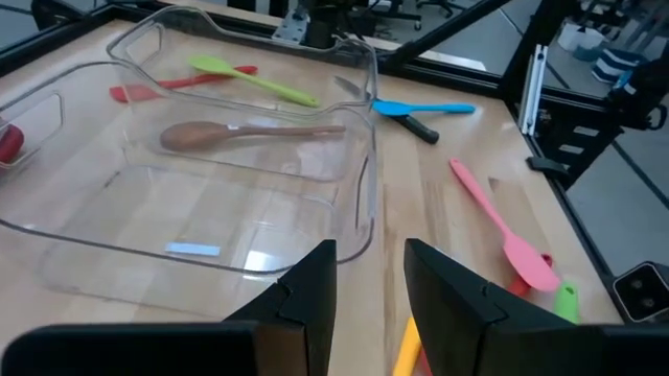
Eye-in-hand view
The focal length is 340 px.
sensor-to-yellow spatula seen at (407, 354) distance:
25.1 centimeters
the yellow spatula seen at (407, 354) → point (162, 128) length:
35.3 centimeters
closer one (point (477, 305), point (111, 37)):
point (477, 305)
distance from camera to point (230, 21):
63.5 centimeters
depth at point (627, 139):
249.8 centimeters
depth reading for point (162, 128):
39.5 centimeters
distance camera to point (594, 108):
62.3 centimeters
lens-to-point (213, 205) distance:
33.0 centimeters
